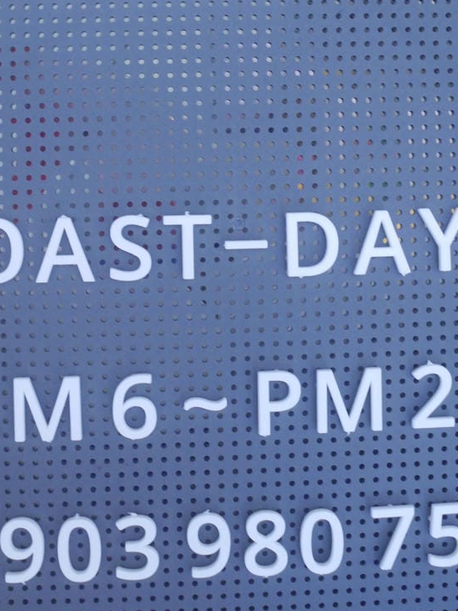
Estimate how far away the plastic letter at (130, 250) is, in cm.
35.1
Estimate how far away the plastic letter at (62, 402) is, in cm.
34.9
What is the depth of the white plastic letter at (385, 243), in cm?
35.6
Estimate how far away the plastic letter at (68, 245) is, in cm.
35.0
